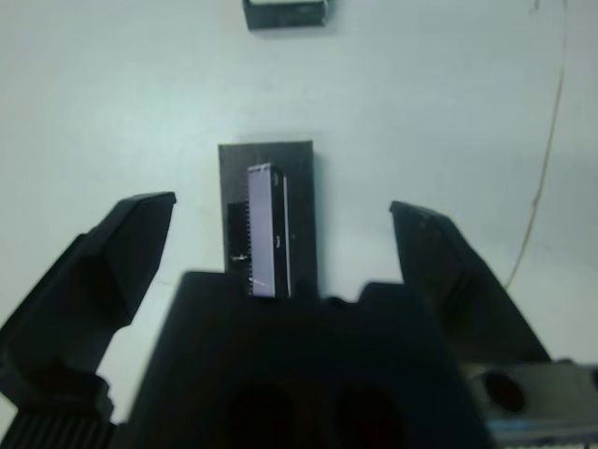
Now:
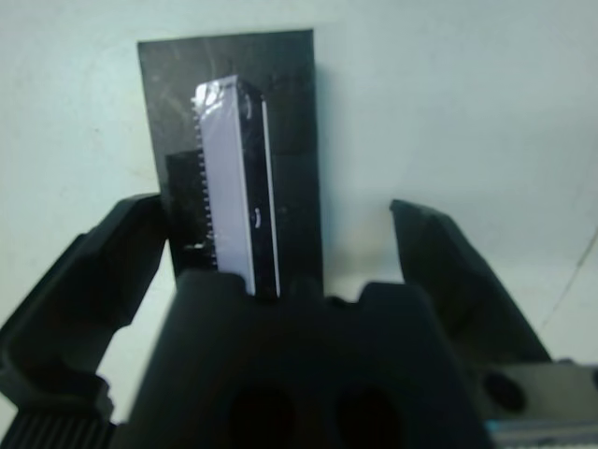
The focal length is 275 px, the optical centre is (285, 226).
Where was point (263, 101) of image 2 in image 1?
[284, 176]
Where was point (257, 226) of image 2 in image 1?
[277, 247]
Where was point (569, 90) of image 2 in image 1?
[479, 169]
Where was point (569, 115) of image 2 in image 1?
[480, 184]
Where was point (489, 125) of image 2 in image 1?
[424, 191]
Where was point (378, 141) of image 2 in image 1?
[354, 199]
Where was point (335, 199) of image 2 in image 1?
[327, 234]
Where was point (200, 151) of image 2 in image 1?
[247, 202]
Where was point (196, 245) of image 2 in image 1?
[240, 257]
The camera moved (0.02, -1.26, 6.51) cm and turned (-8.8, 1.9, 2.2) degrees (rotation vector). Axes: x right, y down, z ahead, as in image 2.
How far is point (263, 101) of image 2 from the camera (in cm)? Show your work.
In image 1: (284, 176)
Lens distortion: small
Without the rotation = (284, 176) rotated by (8.8, -1.9, -2.2) degrees = (272, 131)
Disparity in y = 131 − 101 = 30 px
Pixels from centre = 131 − 226 = -95 px
Depth = (focal length × move down − pixels from centre × move ahead) / disparity = (275 × (-1.26) − (-95) × 6.51) / 30 = (-346.5 − (-618.45)) / 30 = 271.95 / 30 = 9.1 cm
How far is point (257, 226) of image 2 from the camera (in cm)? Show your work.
In image 1: (277, 247)
Lens distortion: small
Without the rotation = (277, 247) rotated by (8.8, -1.9, -2.2) degrees = (268, 205)
Disparity in y = 205 − 226 = -21 px
Pixels from centre = 205 − 226 = -21 px
Depth = (focal length × move down − pixels from centre × move ahead) / disparity = (275 × (-1.26) − (-21) × 6.51) / (-21) = (-346.5 − (-136.71)) / (-21) = -209.79 / (-21) = 10.0 cm
